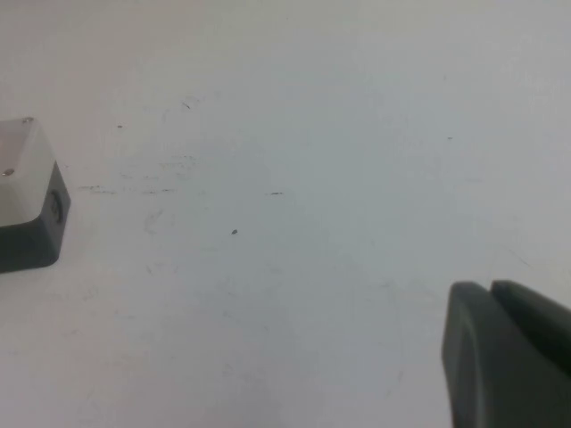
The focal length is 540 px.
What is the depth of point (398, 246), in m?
0.318
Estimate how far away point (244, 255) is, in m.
0.322
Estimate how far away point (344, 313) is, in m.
0.283
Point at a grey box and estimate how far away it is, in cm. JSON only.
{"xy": [25, 191], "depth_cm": 30.0}
